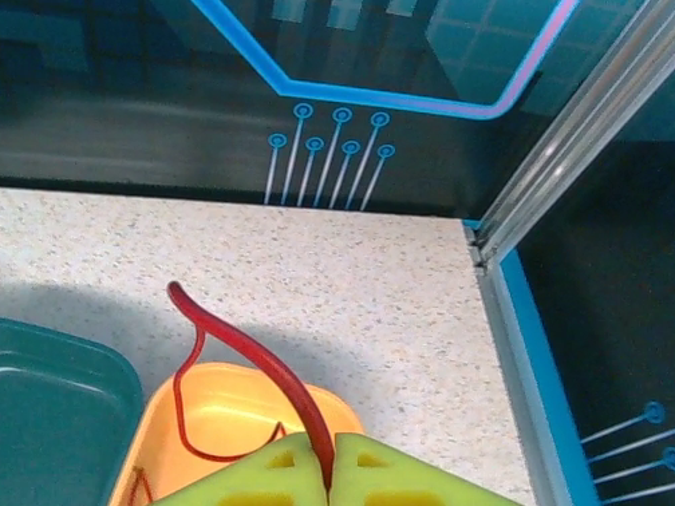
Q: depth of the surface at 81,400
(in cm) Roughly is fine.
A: 41
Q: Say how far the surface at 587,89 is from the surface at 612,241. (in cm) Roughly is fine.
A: 14
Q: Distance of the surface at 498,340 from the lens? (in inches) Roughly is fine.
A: 22
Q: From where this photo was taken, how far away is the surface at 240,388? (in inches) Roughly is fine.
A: 16
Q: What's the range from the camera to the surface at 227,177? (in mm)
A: 540
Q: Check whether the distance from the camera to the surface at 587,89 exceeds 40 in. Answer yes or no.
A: no
